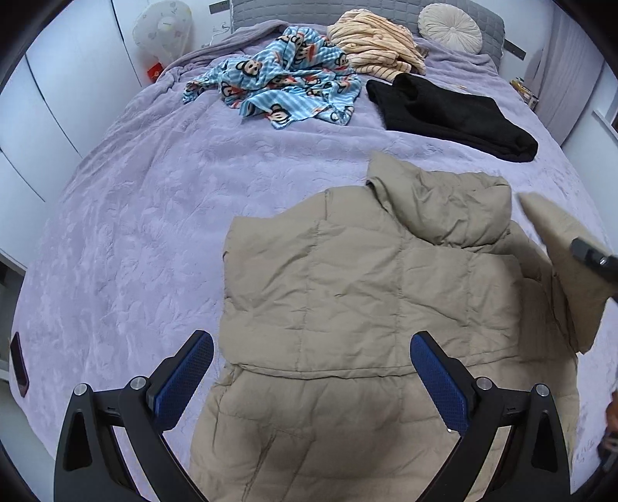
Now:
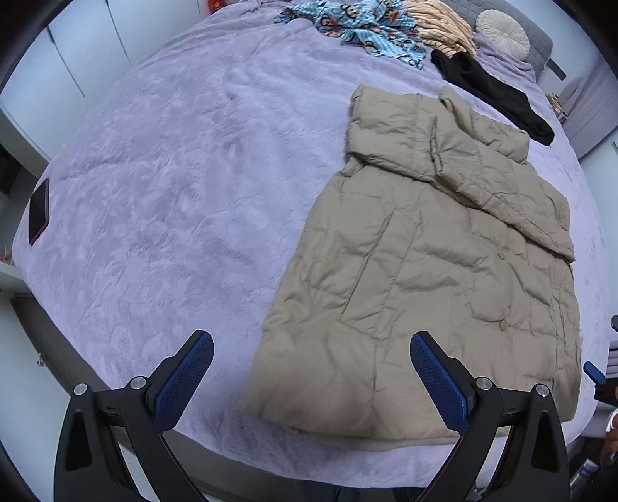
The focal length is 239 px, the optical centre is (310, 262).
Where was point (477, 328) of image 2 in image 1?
out of view
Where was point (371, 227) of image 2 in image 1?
[246, 459]
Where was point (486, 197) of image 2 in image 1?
hidden
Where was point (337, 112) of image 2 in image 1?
[217, 267]
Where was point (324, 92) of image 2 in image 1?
[207, 230]
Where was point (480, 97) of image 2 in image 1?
[436, 133]
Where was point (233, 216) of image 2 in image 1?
hidden
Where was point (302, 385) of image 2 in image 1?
out of view
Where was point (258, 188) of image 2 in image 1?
hidden
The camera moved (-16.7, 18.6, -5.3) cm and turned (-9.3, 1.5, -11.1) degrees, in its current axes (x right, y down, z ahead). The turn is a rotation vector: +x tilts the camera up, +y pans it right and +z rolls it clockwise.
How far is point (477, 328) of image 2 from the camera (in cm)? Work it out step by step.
In image 1: out of view, so can't triangulate
Depth by eye ~ 21.8 cm
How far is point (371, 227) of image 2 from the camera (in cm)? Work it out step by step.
In image 1: (246, 459)
Lens distortion: too large to triangulate
Depth by eye ~ 24.8 cm
